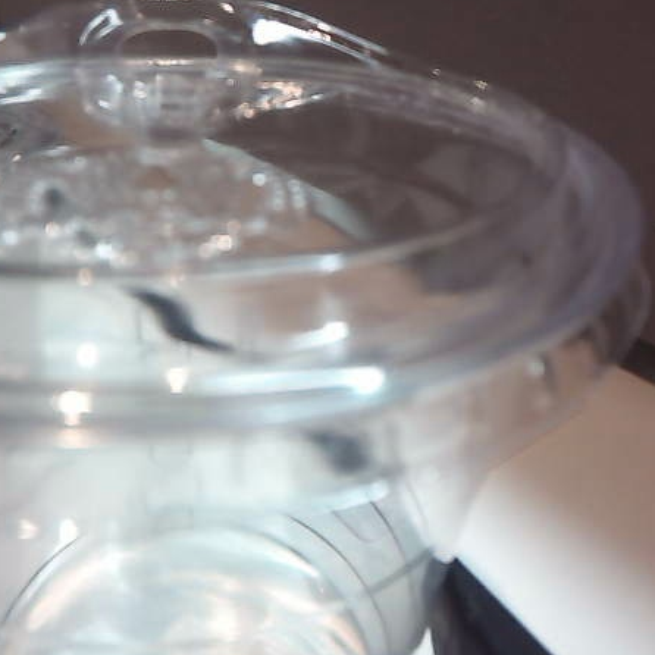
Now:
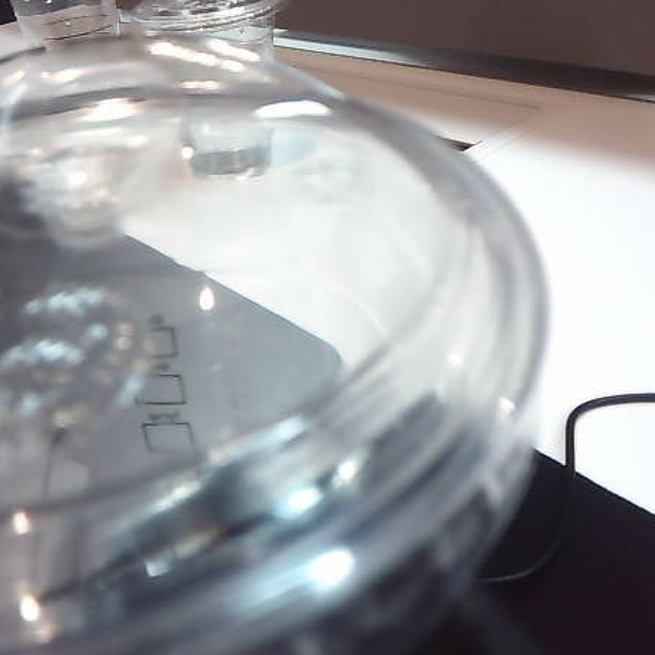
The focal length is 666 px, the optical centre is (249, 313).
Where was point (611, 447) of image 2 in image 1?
out of view
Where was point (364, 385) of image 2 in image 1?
out of view
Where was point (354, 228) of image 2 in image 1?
out of view
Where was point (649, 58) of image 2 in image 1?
out of view
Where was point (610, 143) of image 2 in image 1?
[649, 528]
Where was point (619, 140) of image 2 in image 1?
out of view
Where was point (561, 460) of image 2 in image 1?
out of view
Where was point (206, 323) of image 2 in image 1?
out of view
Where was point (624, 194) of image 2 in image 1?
out of view
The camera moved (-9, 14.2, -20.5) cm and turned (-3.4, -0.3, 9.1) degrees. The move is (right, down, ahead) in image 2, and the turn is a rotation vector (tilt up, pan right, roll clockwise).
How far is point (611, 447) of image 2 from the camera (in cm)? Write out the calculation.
Same point in image 1: out of view, so can't triangulate
Depth: about 22.5 cm
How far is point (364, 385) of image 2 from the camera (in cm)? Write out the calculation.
Same point in image 1: out of view, so can't triangulate
Depth: about 26.0 cm
